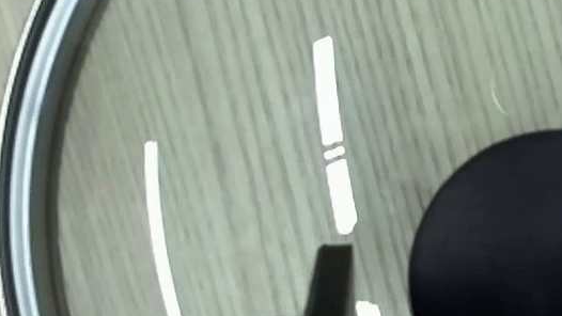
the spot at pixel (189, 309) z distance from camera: 22.4 cm
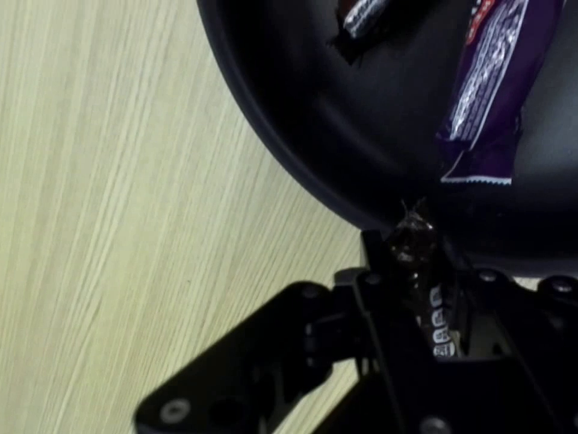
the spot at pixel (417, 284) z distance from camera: 14.9 cm
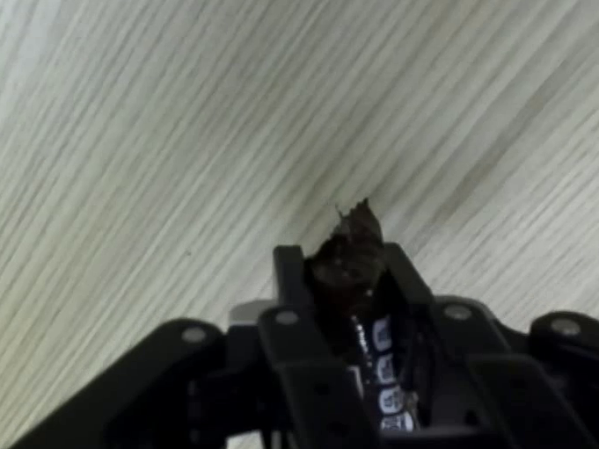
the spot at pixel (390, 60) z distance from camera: 19.2 cm
